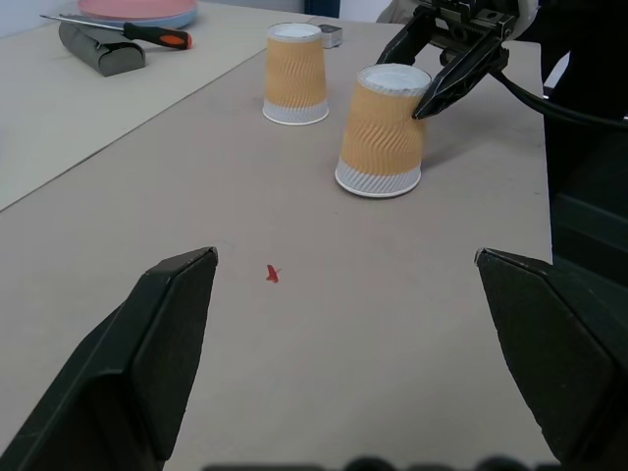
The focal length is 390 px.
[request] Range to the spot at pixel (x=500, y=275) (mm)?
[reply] Close to 90 millimetres.
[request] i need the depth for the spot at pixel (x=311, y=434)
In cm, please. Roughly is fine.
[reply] It's 18 centimetres away.
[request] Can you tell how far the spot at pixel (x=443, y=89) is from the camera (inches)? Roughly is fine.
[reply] I'd estimate 11 inches.
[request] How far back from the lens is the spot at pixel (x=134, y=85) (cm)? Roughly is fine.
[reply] That's 47 centimetres.
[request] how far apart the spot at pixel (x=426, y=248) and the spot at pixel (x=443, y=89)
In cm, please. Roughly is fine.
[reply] Looks like 11 centimetres.
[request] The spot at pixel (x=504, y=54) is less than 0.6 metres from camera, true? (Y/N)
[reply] Y
